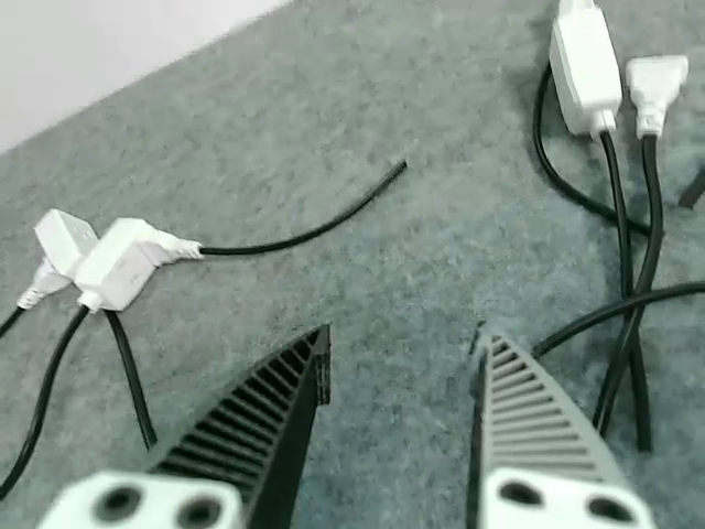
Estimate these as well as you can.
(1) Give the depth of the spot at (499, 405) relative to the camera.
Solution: about 94 mm
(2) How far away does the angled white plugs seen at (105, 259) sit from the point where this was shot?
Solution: about 267 mm
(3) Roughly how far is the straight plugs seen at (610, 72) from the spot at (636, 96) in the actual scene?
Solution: about 21 mm
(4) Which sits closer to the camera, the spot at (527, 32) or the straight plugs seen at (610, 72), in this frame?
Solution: the straight plugs seen at (610, 72)
